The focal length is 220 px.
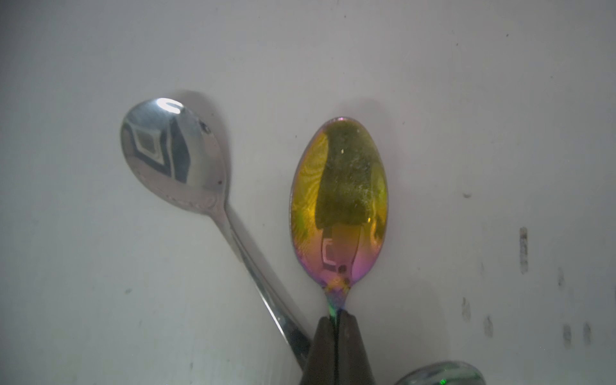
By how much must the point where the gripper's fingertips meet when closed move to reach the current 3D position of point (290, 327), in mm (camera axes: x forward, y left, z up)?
(2, 18, -3)

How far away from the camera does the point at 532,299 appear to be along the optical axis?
0.353 ft

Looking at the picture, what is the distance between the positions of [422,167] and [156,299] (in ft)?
0.457

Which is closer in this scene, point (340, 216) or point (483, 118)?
point (340, 216)

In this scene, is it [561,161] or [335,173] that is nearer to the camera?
[335,173]

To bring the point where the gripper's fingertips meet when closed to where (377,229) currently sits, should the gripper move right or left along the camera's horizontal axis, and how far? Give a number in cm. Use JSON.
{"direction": "right", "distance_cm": 2.1}

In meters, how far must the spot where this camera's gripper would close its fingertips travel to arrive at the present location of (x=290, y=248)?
0.035

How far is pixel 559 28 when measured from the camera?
0.434 feet

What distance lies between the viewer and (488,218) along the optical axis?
4.41 inches

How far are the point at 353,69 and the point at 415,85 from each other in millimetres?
36

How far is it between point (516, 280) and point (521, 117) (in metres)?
0.085

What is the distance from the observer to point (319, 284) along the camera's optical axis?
3.70 inches

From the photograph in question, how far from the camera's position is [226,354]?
94 mm

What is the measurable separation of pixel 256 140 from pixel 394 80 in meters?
0.082

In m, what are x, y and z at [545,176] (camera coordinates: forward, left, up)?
(0.118, -0.124, 0.012)

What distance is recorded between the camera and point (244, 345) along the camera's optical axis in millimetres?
95

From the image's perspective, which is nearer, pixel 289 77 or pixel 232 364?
pixel 232 364

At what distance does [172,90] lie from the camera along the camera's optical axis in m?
0.108

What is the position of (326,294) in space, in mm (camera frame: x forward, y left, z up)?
(96, -4, -39)

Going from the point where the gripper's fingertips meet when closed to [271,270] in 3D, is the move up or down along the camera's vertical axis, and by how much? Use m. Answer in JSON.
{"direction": "up", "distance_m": 0.020}

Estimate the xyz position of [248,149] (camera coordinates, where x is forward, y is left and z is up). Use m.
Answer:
(0.107, 0.035, 0.023)

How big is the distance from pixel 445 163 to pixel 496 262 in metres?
0.053

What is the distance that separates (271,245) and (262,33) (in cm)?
10.6

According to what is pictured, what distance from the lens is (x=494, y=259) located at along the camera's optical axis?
10.9 cm

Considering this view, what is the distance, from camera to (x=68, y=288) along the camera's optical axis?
0.092m
